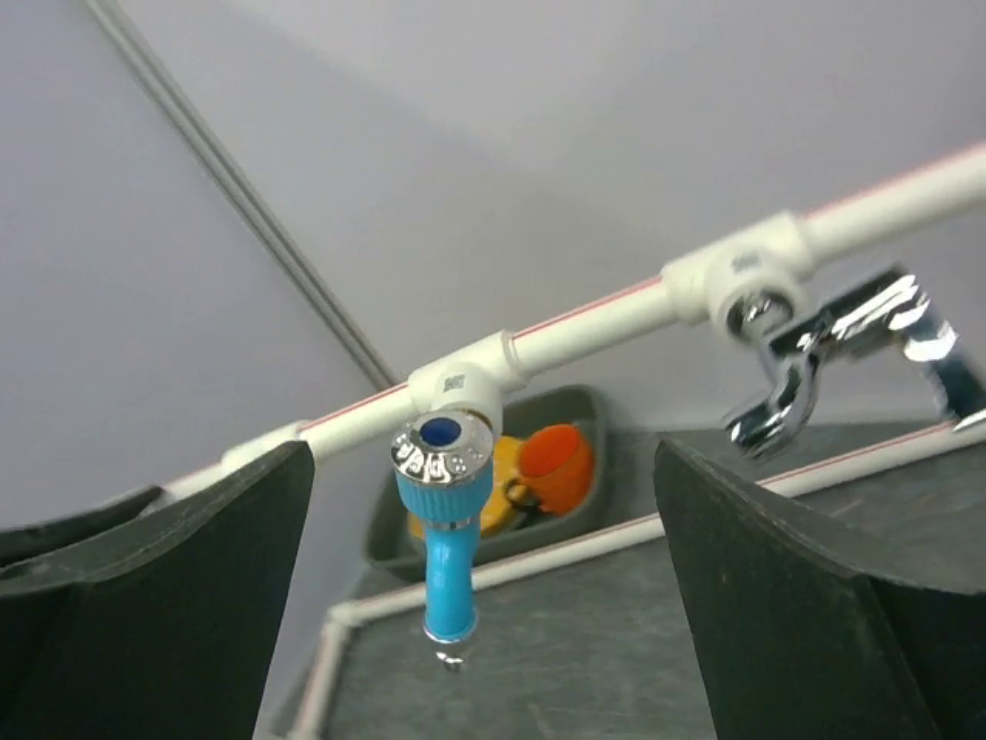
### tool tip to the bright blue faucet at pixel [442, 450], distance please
~68 millimeters

